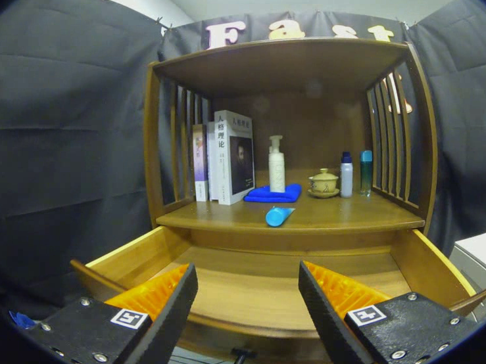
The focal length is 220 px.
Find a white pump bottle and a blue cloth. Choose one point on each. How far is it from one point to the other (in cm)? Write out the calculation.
White pump bottle: at (275, 156), depth ≈ 58.7 cm
Blue cloth: at (260, 195), depth ≈ 55.8 cm
Offset in the image plane ≈ 12.8 cm
Depth offset = 58.7 − 55.8 = 2.9 cm
Total distance = √(offset in the image plane² + depth offset²) = √(12.8² + 2.9²) = 13.1 cm
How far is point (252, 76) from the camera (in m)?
0.50
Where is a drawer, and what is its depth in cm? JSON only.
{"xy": [248, 313], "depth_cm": 26.0}
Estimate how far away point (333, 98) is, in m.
0.62
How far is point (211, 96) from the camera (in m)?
0.66
